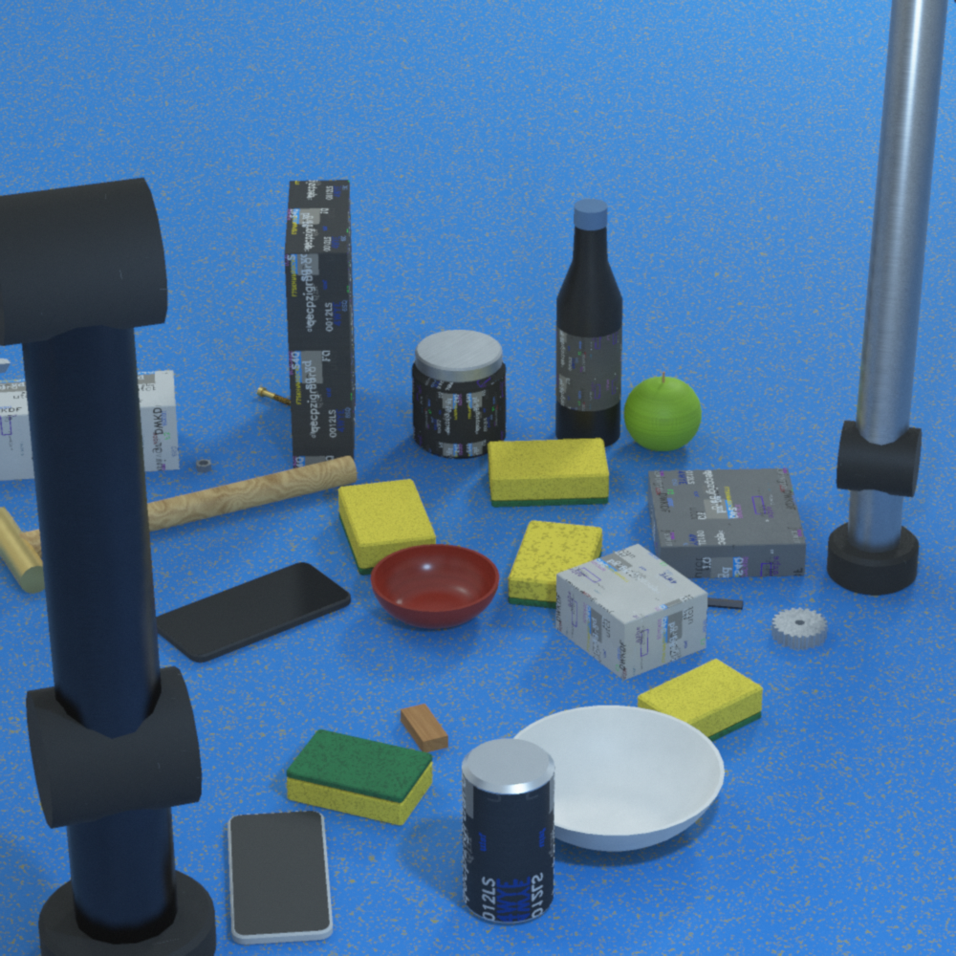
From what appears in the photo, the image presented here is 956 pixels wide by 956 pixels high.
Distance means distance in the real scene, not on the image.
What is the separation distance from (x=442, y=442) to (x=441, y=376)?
6.6 cm

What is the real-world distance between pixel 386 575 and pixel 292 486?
0.181 meters

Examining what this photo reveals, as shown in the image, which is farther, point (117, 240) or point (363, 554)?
point (363, 554)

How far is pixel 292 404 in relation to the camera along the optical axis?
2.776 meters

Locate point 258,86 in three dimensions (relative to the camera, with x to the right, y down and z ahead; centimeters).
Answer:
(-25.3, -45.2, 358.9)

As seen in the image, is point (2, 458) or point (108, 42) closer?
point (2, 458)

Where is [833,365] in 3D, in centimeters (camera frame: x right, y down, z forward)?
(34.1, -10.8, 298.1)

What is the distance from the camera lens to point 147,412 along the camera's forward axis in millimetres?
2781

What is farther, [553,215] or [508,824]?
[553,215]

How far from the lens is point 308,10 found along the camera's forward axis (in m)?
3.794

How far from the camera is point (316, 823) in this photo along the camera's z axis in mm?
2331

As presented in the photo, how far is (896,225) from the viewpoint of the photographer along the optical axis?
8.238 feet

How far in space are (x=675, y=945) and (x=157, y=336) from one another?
105.5 centimetres

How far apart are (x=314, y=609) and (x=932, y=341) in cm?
76.2

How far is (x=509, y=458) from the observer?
9.073 ft

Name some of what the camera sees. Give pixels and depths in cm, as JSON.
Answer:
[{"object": "sponge", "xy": [382, 520], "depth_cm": 267.2}]

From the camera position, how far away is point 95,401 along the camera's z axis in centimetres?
196.5

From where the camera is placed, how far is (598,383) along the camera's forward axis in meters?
2.809
